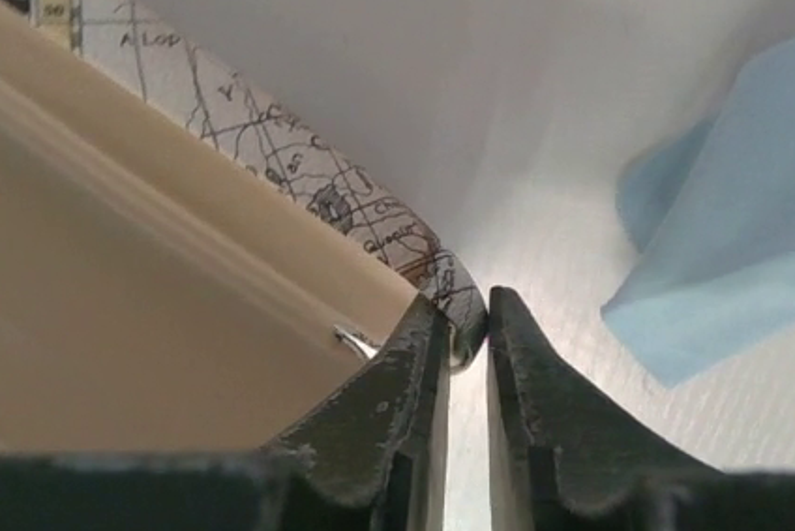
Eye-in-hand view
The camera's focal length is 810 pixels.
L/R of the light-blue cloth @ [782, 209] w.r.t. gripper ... right
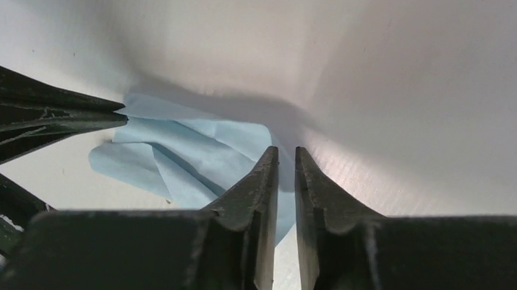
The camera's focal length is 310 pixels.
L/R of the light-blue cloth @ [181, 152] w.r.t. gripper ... left
